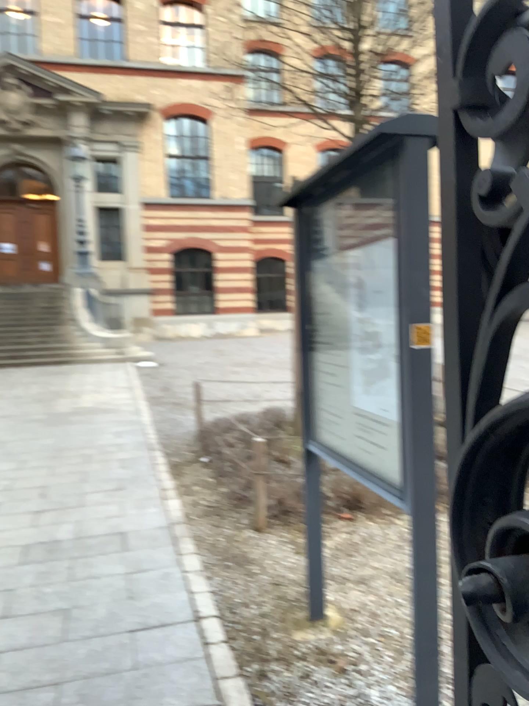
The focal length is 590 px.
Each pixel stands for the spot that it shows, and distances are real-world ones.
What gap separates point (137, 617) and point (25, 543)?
49.6 inches

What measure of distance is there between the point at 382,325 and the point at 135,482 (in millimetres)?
3271

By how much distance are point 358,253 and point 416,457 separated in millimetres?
781

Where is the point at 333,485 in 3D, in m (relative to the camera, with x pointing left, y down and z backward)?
(-0.53, 1.06, -4.49)

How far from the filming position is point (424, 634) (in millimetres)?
1752

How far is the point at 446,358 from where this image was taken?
20.2 inches

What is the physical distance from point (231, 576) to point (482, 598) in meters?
2.98

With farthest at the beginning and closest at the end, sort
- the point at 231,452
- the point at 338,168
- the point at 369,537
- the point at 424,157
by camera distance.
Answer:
the point at 231,452 > the point at 369,537 > the point at 338,168 > the point at 424,157

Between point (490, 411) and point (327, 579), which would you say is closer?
point (490, 411)

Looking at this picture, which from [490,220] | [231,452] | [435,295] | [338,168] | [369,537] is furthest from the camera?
[231,452]

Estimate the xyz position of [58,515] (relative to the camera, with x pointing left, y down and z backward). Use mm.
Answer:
(1422, 1179, -4094)

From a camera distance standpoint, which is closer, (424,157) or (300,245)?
(424,157)

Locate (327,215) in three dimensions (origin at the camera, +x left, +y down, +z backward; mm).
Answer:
(-263, -530, -2412)

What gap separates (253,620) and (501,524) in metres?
2.63

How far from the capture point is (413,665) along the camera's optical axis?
179 cm

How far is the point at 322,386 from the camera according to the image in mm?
2562

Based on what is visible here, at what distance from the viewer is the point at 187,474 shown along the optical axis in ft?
16.1

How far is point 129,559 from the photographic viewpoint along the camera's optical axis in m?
3.42

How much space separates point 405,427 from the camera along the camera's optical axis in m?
1.85

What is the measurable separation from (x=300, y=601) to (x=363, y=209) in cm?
195

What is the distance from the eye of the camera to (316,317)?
2.57m

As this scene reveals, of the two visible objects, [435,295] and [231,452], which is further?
[231,452]

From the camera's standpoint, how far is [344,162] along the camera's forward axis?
2174mm
